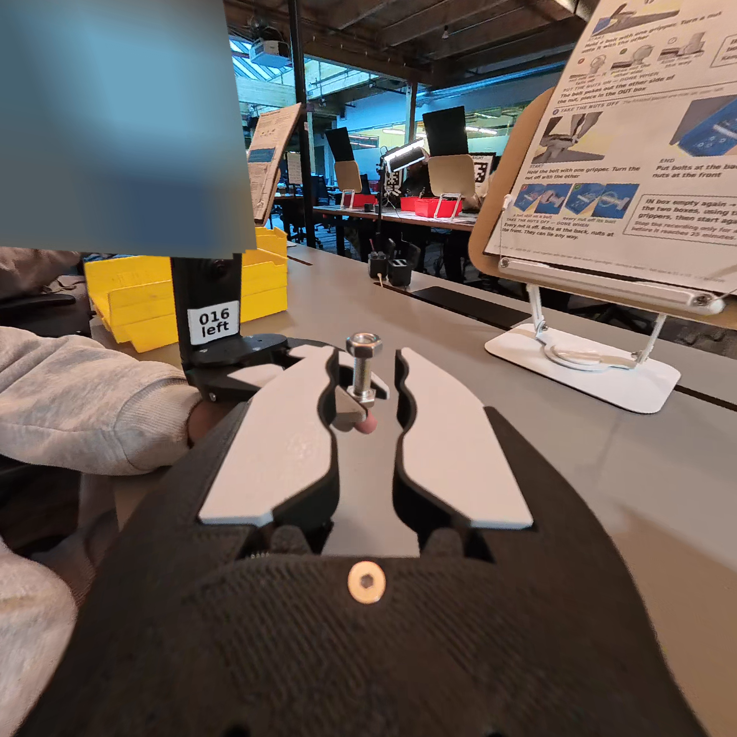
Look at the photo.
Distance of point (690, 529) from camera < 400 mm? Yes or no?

yes

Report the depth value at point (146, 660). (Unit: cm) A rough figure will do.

roughly 4 cm

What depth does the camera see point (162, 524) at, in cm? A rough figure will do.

roughly 6 cm

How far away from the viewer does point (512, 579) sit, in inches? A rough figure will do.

roughly 2 in

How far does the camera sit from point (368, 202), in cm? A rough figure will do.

roughly 284 cm

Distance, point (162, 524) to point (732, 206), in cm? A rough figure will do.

roughly 46 cm

